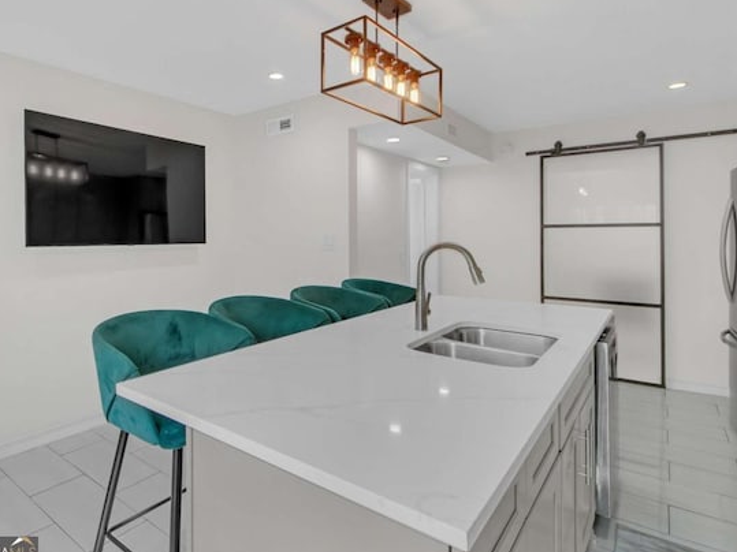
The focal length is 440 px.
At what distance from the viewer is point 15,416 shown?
9.18ft

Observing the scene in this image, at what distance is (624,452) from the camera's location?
2596 millimetres

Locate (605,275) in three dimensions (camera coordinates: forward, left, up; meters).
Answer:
(4.00, -2.23, 0.01)

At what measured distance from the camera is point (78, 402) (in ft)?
10.2

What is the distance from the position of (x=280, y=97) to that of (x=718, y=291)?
154 inches

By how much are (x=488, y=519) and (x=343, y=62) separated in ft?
9.06

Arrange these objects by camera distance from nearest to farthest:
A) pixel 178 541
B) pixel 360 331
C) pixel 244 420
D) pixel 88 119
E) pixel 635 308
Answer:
pixel 244 420
pixel 178 541
pixel 360 331
pixel 88 119
pixel 635 308

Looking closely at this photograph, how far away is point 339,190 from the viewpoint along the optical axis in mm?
3337

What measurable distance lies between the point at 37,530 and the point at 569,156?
460 centimetres

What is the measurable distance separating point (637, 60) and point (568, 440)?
102 inches

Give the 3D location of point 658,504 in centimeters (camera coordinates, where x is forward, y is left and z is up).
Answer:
(208, -142, -112)

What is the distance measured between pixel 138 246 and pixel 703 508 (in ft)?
12.7

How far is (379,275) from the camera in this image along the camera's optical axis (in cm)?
418

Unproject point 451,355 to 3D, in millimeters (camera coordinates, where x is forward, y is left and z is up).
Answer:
(1727, -335, -319)

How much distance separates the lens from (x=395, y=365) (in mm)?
1279

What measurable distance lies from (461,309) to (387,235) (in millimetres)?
2181

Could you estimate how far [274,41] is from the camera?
2500 mm

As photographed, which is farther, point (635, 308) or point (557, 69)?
point (635, 308)

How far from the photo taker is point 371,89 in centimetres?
312

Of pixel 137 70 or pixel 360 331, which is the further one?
pixel 137 70

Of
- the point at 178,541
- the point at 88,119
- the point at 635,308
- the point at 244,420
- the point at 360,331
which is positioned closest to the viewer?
the point at 244,420

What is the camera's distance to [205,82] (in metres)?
3.16

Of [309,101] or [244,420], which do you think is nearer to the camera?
[244,420]
